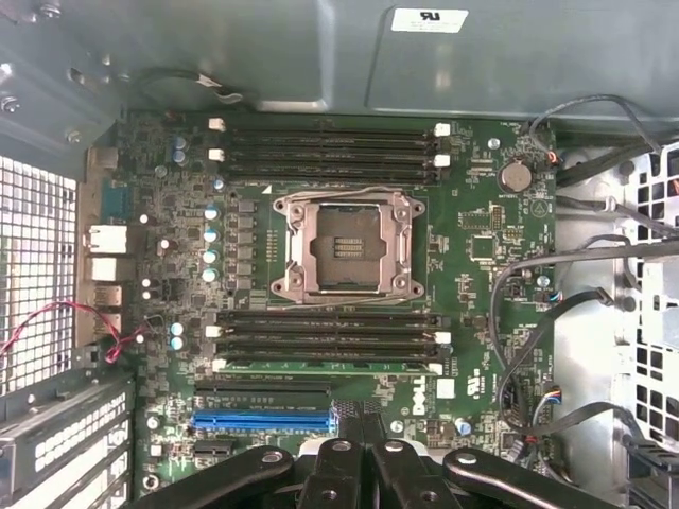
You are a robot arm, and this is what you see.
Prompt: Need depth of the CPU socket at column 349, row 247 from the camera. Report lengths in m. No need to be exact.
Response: 0.29 m

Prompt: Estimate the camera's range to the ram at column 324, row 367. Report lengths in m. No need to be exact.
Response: 0.27 m

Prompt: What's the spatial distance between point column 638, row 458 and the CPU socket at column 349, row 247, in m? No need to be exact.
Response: 0.21 m

